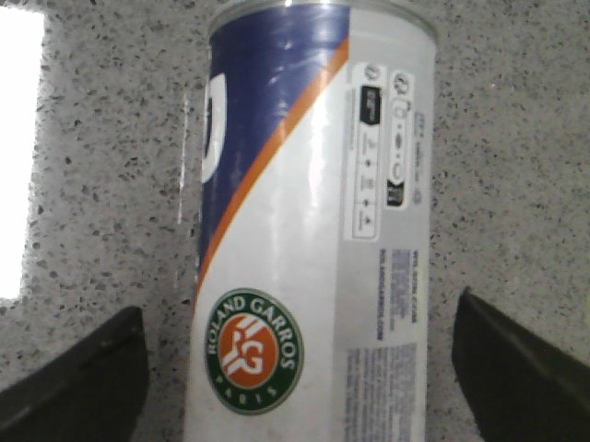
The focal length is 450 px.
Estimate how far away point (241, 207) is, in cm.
10.5
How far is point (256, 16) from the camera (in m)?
0.105
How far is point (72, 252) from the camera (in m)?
0.145
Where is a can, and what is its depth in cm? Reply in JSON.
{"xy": [308, 335], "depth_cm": 10.2}
